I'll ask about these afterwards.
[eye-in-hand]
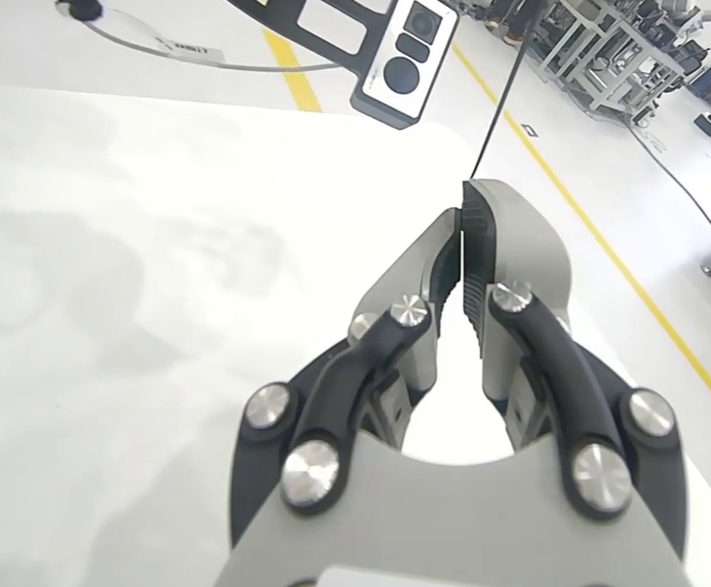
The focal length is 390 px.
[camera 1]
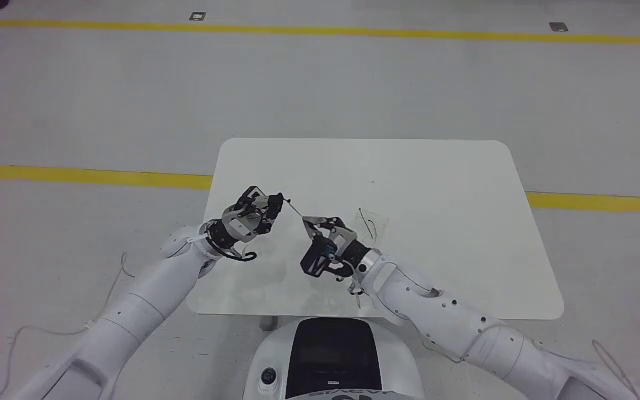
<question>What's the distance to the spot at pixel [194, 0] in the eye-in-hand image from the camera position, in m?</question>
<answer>1.53m</answer>
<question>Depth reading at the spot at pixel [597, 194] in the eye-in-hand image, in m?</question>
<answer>2.22m</answer>
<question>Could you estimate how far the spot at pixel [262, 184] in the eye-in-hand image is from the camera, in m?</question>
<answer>0.41m</answer>
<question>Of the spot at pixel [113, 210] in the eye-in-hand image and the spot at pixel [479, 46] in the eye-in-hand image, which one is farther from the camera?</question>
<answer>the spot at pixel [479, 46] in the eye-in-hand image</answer>
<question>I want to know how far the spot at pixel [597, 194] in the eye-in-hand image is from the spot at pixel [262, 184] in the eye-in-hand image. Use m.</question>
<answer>2.55m</answer>
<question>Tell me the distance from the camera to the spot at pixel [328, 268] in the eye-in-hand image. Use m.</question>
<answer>0.40m</answer>
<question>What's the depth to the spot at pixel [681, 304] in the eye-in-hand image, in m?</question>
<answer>1.97m</answer>
